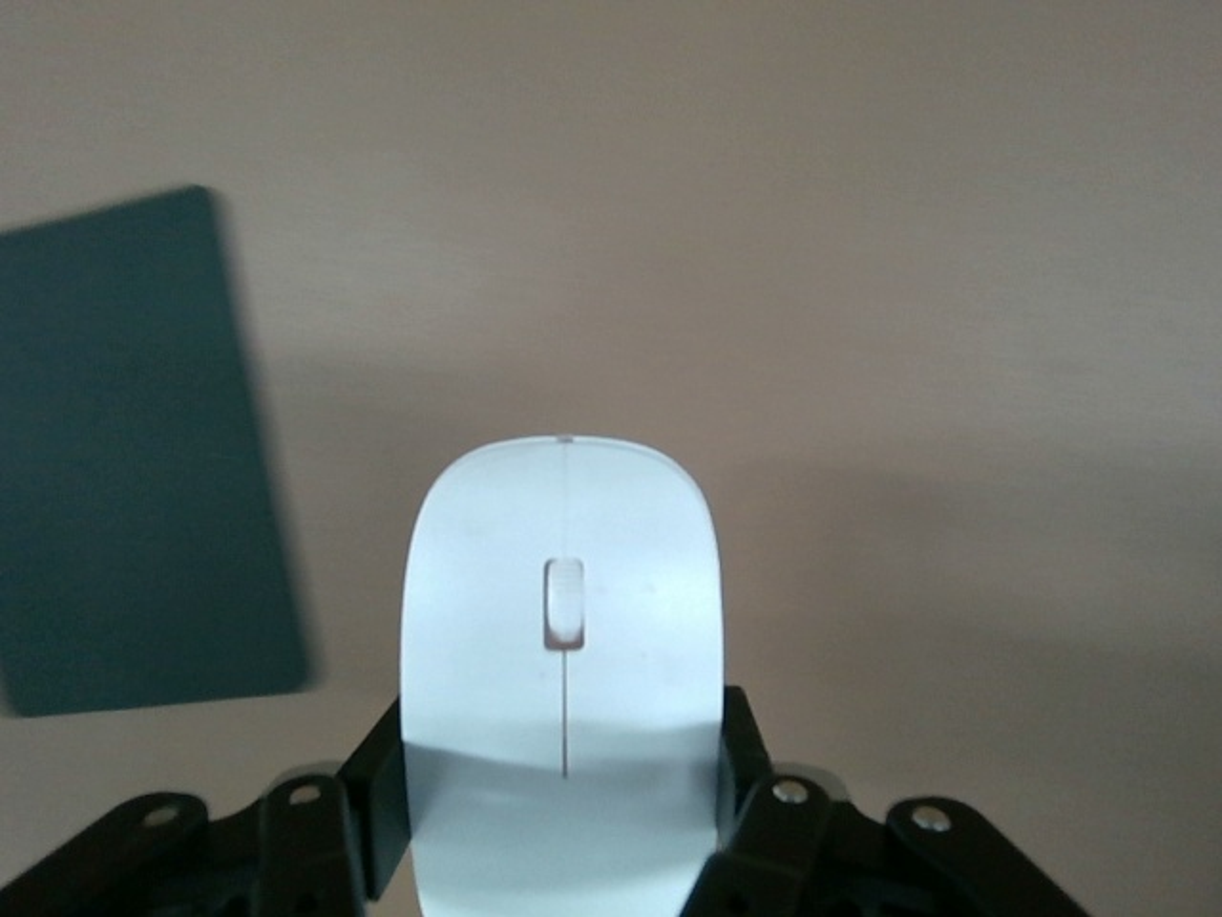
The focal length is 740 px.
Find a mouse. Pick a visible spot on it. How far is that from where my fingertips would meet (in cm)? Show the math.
Where the fingertips would meet: at (570, 746), depth ~ 16.4 cm
Mouse: at (562, 673), depth ~ 12.7 cm
Ahead = object depth - fingertip depth = 12.7 - 16.4 = -3.7 cm
Right of the fingertips ~ 0.1 cm
Down from the fingertips ~ -2.7 cm
Distance = sqrt(ahead**2 + right**2 + down**2) = sqrt((-3.7)**2 + 0.1**2 + (-2.7)**2) = 4.6 cm
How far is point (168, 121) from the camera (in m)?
0.284
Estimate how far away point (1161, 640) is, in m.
0.248
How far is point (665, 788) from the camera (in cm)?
13.0
